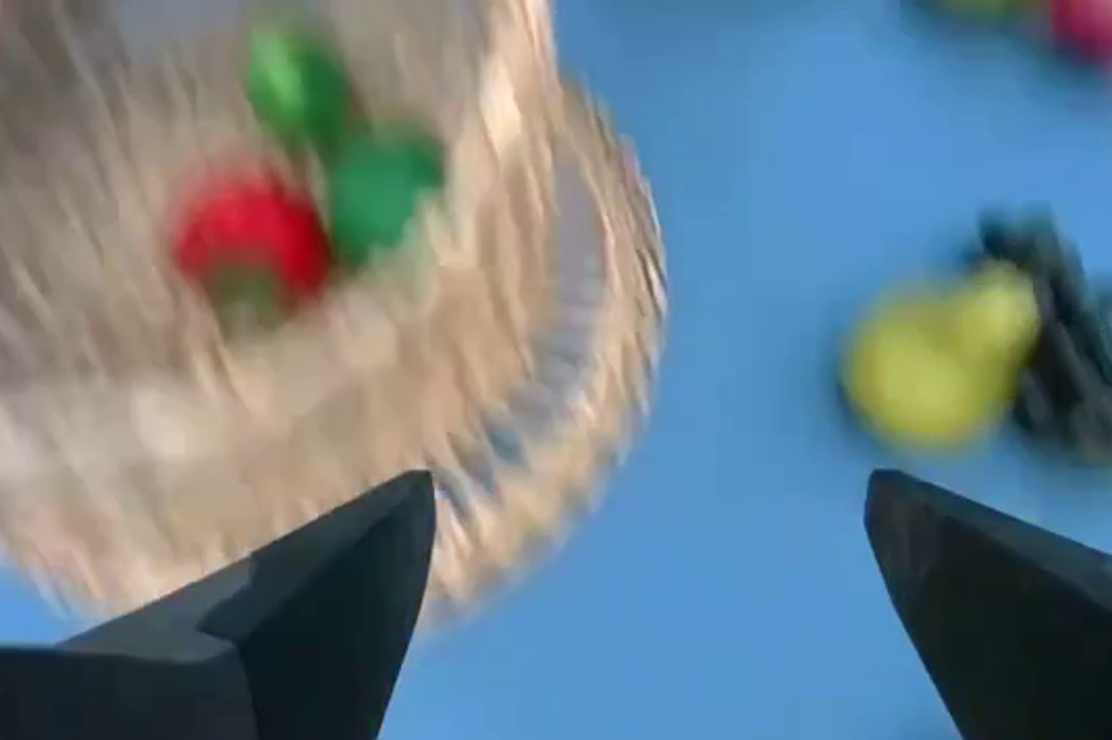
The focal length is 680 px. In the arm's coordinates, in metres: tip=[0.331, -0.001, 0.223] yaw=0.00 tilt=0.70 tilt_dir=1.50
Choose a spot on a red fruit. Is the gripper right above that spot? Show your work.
Red fruit: pixel (248, 229)
Where the gripper would land: (586, 585)
Gap right in the picture ≈ -0.158 m
Gap up in the picture ≈ 0.152 m
Picture right, in the arm's axes = (cos(yaw), sin(yaw)) = (cos(0.00), sin(0.00)) = (1.000, 0.000)
Picture up, in the arm's axes = (-sin(yaw), cos(yaw)) = (0.000, 1.000)
Move = gap right × picture right + gap up × picture up = -0.158 × (1.000, 0.000) + 0.152 × (0.000, 1.000) = (-0.158, 0.152) m
Target = tip + move = (0.331, -0.001) + (-0.158, 0.152) = (0.173, 0.151) m
Distance to move = √((-0.158)² + 0.152²) = 0.219 m
Lined up (within 0.02 m)? 0.219 ≥ 0.02, so no
